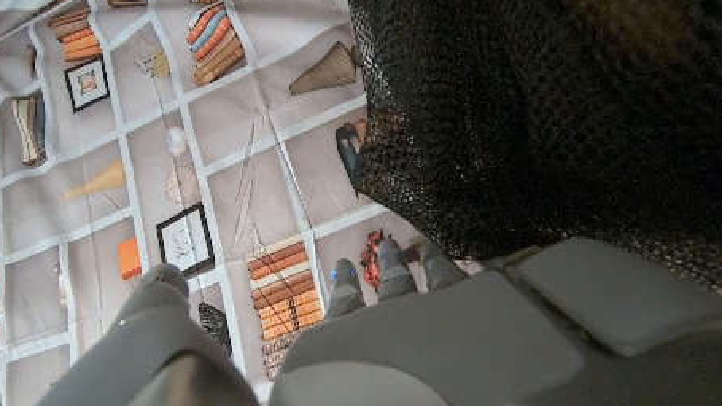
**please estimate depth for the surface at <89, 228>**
62.5 centimeters.

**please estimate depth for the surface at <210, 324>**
55.4 centimeters.

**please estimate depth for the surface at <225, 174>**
61.2 centimeters.

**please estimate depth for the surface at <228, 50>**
67.4 centimeters.

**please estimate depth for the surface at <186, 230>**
59.7 centimeters.

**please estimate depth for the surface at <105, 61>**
71.4 centimeters.

